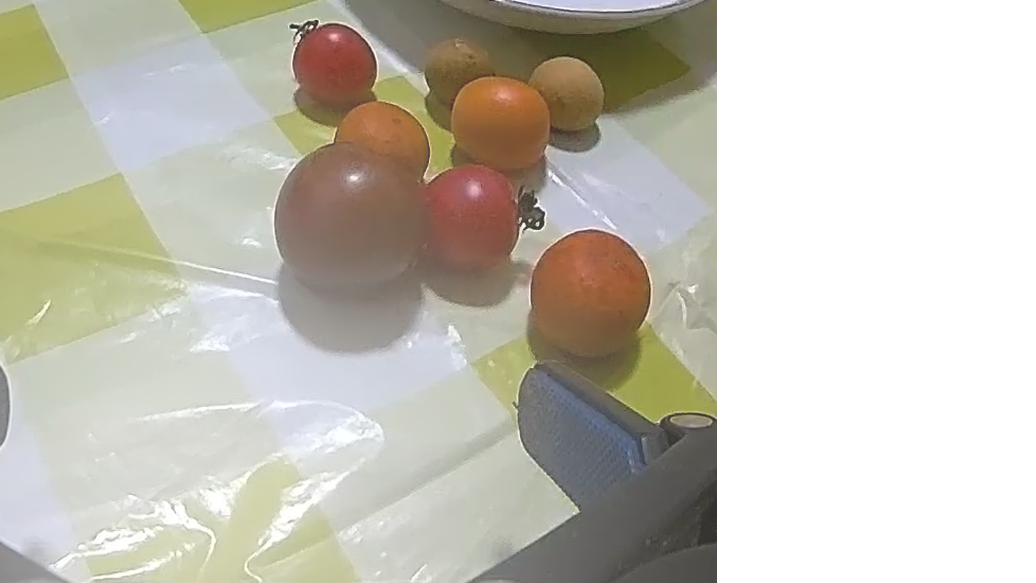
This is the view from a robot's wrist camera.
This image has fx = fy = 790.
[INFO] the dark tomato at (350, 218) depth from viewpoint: 0.20 m.
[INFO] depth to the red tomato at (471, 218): 0.22 m.
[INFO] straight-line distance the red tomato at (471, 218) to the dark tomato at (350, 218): 0.04 m.
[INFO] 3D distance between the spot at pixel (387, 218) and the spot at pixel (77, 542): 0.11 m.
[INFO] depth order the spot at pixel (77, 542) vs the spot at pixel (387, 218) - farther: The spot at pixel (387, 218).
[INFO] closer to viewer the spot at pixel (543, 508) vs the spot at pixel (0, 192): The spot at pixel (543, 508).
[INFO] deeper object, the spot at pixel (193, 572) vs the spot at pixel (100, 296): The spot at pixel (100, 296).
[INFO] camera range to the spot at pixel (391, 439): 0.20 m.
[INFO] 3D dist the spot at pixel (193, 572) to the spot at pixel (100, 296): 0.09 m.
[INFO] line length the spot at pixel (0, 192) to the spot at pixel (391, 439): 0.15 m.
